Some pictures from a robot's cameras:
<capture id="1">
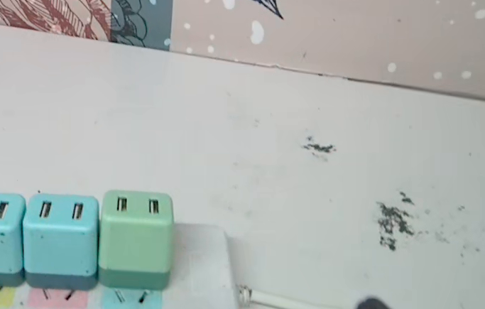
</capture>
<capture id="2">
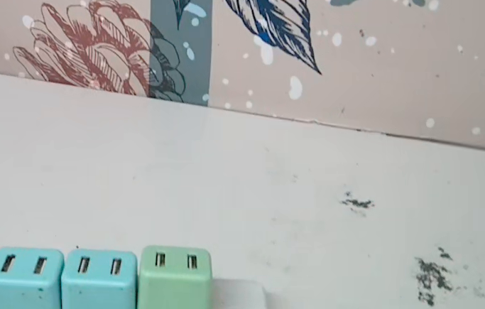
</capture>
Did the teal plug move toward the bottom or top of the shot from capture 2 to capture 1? top
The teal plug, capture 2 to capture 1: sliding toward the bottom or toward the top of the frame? toward the top
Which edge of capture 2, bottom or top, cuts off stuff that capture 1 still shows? bottom
